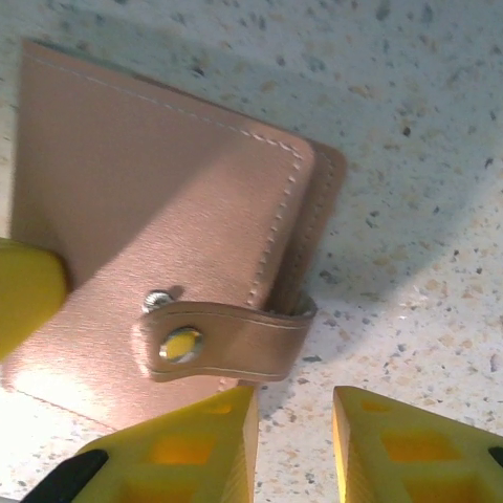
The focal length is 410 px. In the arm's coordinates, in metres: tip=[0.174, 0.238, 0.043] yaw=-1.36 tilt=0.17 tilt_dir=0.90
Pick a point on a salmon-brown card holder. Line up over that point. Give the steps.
Salmon-brown card holder: pixel (183, 210)
Where the gripper would land: (306, 333)
Offset right in the image ≈ -0.026 m
Offset up in the image ≈ 0.044 m
Image right, in the arm's axes = (cos(yaw), sin(yaw)) = (cos(-1.36), sin(-1.36)) = (0.209, -0.978)
Image up, in the arm's axes = (-sin(yaw), cos(yaw)) = (0.978, 0.209)
Move = offset right × image right + offset up × image up = -0.026 × (0.209, -0.978) + 0.044 × (0.978, 0.209) = (0.038, 0.035) m
Target = tip + move = (0.174, 0.238) + (0.038, 0.035) = (0.212, 0.273) m
Length of the move = √(0.038² + 0.035²) = 0.052 m
Lined up before moving (within 0.02 m)? 0.052 ≥ 0.02, so no
